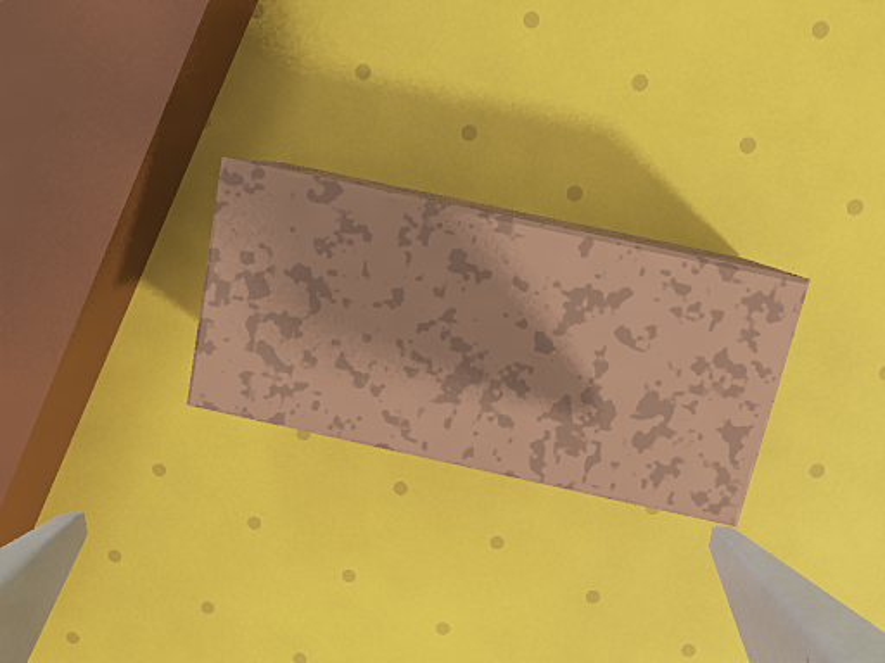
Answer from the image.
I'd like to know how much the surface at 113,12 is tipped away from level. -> 0 deg
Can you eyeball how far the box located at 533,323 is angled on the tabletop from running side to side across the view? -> 11 deg
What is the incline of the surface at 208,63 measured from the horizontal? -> 90 deg
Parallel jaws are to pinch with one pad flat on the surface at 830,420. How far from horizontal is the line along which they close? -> 90 deg
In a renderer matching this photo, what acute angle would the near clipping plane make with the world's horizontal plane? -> 12 deg
